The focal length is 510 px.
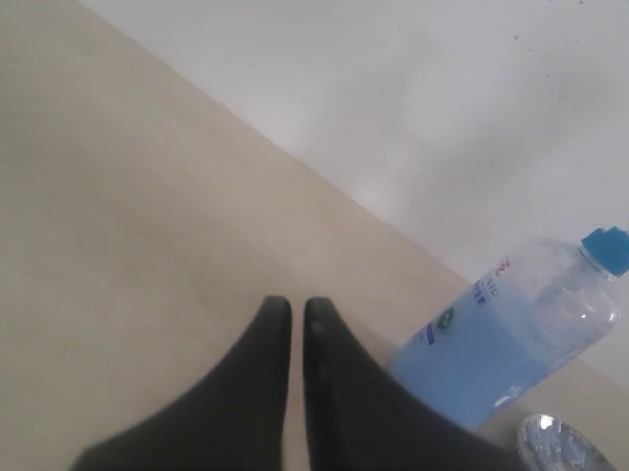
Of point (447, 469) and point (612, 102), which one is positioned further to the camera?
point (612, 102)

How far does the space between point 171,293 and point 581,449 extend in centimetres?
43.6

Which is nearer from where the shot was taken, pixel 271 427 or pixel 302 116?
pixel 271 427

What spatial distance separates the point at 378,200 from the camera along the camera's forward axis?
2.299 feet

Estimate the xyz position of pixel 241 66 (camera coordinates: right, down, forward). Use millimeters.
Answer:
(-91, -209, 631)

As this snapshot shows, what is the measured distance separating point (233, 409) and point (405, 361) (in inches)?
16.31

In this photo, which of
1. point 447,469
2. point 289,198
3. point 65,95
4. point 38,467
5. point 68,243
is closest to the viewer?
point 447,469

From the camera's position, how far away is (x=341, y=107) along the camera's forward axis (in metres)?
0.64

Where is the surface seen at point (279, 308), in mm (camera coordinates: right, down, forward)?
(-7, 15, 110)

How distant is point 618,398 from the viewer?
766 mm

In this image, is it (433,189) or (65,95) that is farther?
(433,189)

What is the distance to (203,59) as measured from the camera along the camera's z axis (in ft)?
2.08

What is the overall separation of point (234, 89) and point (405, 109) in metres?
0.22

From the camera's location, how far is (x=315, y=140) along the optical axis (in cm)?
66.8

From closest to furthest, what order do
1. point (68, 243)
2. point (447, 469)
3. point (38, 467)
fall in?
point (447, 469) < point (38, 467) < point (68, 243)

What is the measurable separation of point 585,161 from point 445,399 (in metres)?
0.37

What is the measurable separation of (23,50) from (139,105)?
115 millimetres

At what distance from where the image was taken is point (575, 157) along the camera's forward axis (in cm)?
62.8

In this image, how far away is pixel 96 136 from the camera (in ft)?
1.51

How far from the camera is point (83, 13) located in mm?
623

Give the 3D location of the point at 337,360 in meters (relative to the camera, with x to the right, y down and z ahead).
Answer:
(0.004, 0.021, 0.088)

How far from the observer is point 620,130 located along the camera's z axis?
1.979 feet

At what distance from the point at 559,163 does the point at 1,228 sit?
0.59m
